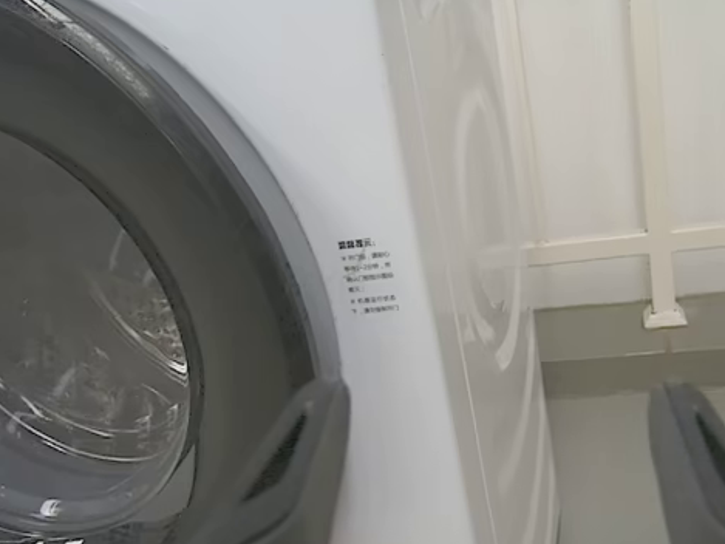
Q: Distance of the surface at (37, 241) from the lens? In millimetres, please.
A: 571 mm
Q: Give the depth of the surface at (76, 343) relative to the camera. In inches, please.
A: 23.5 in
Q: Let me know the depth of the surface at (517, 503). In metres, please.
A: 0.642 m
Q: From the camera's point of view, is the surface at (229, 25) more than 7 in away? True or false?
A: true
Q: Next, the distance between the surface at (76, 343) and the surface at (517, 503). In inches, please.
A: 14.9 in
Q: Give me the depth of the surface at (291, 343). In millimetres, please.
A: 450 mm
